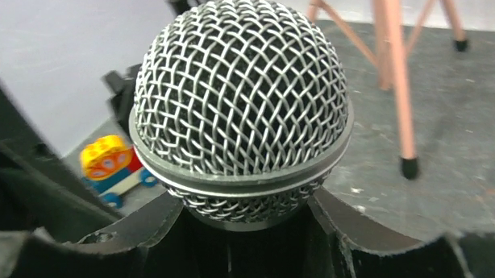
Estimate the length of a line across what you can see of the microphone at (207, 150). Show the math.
Actual span: about 4.7 cm
Edges: (129, 127), (320, 185)
Span in the image = sqrt((320 - 129)^2 + (185 - 127)^2) = 200 px
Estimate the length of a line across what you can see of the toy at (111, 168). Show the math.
Actual span: about 8.2 cm
Edges: (92, 143), (127, 189)
Span in the image = sqrt((127 - 92)^2 + (189 - 143)^2) = 58 px
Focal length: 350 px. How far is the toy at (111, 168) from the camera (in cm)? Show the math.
Distance from the camera = focal length * actual span / span in the image = 350 * 8.2 / 58 = 49.5 cm
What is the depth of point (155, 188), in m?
0.50
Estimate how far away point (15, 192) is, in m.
0.15
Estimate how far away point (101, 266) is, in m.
0.05
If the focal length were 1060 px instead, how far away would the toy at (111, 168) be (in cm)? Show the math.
Distance from the camera = focal length * actual span / span in the image = 1060 * 8.2 / 58 = 149.9 cm
